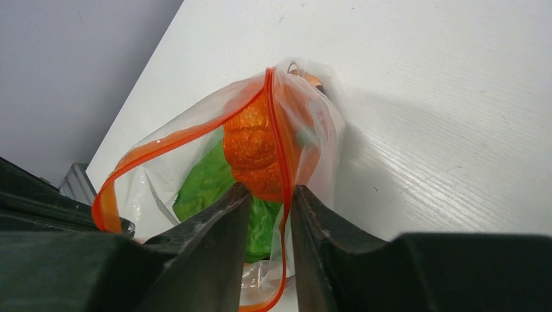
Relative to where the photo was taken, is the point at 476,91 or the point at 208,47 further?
the point at 208,47

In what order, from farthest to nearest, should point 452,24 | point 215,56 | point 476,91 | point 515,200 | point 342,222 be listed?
1. point 215,56
2. point 452,24
3. point 476,91
4. point 515,200
5. point 342,222

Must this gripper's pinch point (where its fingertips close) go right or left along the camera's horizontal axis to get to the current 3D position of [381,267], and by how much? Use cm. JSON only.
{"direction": "right", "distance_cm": 1.6}

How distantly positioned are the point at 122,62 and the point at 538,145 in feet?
2.157

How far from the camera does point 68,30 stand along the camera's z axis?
1.622ft

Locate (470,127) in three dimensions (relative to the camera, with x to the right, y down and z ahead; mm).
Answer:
(175, -24, 247)

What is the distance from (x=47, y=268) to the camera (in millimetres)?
30

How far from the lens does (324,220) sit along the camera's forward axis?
9.2 centimetres

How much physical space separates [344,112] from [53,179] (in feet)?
2.143

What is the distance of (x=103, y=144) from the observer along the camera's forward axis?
0.580 m

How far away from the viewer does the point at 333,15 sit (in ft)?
1.162

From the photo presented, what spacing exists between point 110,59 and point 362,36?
493mm

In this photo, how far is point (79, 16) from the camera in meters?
0.494

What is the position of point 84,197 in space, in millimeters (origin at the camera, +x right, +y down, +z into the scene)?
(-384, 86, 564)

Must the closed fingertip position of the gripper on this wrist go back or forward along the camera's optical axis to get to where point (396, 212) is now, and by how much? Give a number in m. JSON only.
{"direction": "forward", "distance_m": 0.113}

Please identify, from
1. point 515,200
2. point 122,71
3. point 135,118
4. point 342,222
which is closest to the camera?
point 342,222

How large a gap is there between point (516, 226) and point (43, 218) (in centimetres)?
32.3

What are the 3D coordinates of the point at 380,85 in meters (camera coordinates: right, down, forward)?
(0.115, -0.075, 0.301)

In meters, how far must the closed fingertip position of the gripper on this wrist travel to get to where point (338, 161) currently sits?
0.166

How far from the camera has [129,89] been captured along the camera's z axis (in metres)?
0.611

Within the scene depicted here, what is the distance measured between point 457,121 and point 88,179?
651 millimetres

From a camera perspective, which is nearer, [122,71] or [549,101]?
[549,101]

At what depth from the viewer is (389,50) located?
305 mm

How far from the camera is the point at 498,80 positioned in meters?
0.245

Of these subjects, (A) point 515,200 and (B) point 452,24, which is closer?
(A) point 515,200

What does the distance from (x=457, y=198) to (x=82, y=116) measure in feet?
2.191

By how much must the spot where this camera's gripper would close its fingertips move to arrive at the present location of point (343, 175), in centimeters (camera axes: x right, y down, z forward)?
(7.6, 0.3, 14.9)
